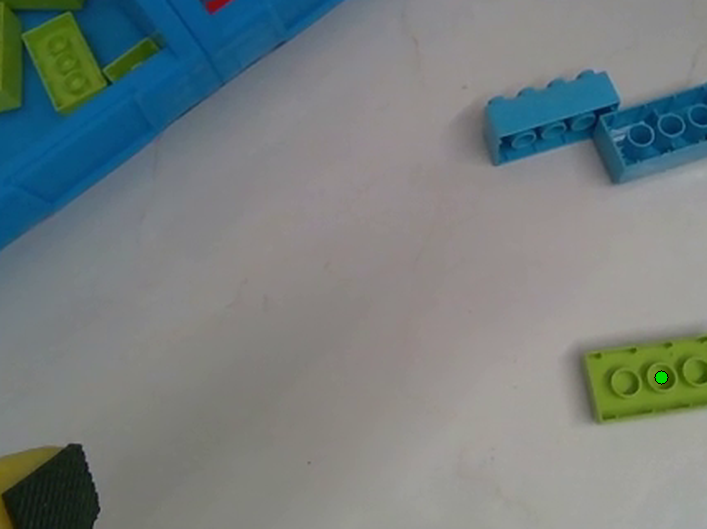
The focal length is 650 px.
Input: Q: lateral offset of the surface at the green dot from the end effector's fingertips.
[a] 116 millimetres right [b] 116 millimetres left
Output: a
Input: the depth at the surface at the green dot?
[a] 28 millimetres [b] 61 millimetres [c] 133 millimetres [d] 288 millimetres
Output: d
